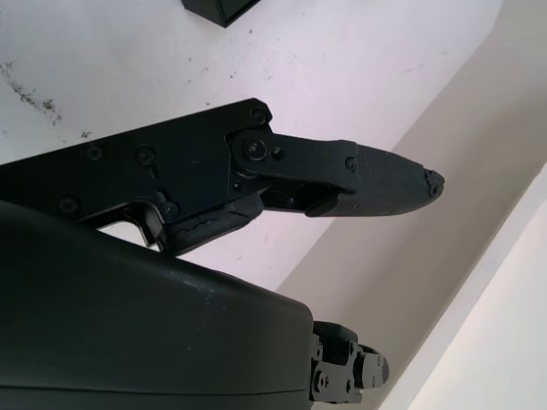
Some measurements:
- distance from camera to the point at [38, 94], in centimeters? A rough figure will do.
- The point at [38, 94] sits about 21 cm away.
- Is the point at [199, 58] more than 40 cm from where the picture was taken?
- nope
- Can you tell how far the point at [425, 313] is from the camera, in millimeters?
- Maybe 795 mm.
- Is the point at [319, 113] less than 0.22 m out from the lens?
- nope
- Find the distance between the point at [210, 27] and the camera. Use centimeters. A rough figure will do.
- Roughly 26 cm from the viewpoint.
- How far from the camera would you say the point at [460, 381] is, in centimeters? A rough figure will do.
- About 69 cm.
